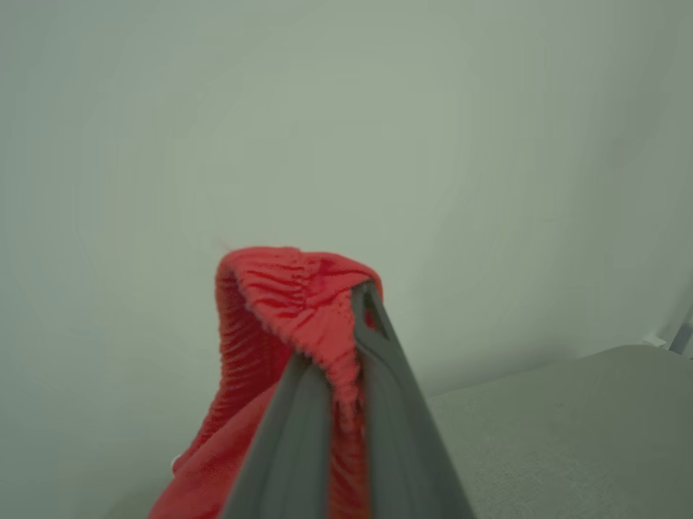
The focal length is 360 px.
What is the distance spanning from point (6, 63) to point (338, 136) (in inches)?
10.49

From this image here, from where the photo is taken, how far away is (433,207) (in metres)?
0.433

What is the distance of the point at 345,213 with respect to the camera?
0.393 meters

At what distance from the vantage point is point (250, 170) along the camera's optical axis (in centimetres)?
33.4

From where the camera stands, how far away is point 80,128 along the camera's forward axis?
10.76 inches

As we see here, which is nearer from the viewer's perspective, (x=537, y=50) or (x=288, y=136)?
(x=288, y=136)

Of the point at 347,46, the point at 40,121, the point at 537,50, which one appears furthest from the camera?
the point at 537,50

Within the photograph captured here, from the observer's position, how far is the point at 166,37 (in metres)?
0.268

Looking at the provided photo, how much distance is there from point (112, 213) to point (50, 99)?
97 mm

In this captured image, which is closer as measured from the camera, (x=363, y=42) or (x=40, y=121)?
(x=40, y=121)

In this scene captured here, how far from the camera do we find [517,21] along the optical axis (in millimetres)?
375

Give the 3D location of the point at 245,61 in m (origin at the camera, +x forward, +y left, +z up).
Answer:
(0.295, 0.085, 0.167)

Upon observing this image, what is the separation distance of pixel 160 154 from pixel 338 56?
0.593ft

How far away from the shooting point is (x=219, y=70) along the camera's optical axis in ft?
0.954

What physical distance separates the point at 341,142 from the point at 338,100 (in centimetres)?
3.9

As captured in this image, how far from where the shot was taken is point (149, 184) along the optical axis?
12.06 inches

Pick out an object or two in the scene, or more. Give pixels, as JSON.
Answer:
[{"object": "seat", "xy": [595, 432]}]

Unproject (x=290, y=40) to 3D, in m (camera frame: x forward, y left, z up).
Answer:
(0.301, 0.048, 0.188)
